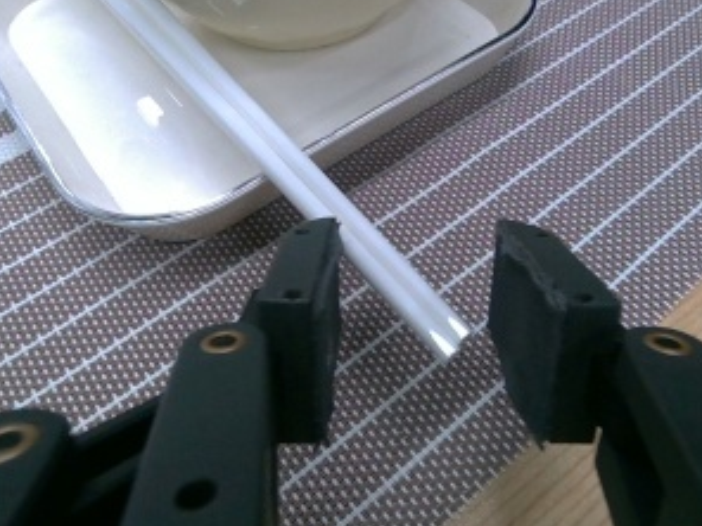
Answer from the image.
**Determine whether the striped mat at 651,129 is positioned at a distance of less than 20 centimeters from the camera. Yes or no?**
yes

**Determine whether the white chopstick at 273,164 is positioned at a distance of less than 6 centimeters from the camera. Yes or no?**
no

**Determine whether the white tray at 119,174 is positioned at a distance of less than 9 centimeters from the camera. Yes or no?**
no

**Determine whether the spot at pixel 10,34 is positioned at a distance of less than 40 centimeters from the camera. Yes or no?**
yes

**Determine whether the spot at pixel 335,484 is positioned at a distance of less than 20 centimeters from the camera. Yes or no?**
yes

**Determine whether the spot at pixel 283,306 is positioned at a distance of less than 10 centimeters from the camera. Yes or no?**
yes

